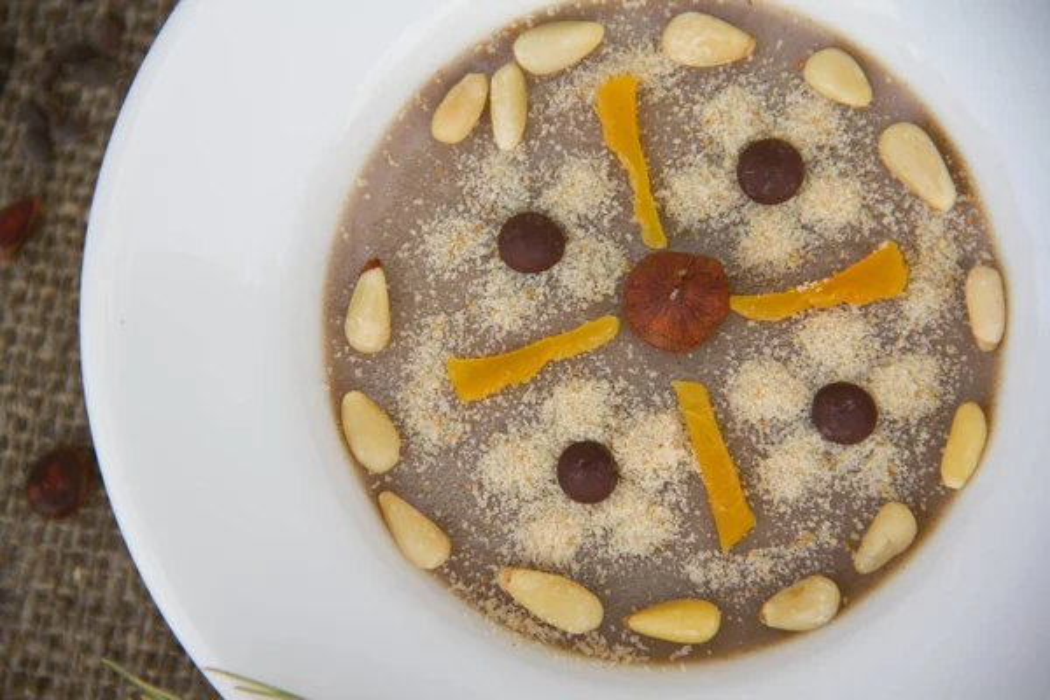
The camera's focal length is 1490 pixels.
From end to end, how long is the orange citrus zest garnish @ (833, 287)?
It measures roughly 3 centimeters.
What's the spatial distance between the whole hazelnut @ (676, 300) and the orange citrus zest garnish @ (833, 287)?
Estimated: 3 centimeters.
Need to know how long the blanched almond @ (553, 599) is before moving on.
Maybe 2 centimeters.
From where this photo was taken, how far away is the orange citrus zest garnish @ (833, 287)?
Looks like 25 centimeters.
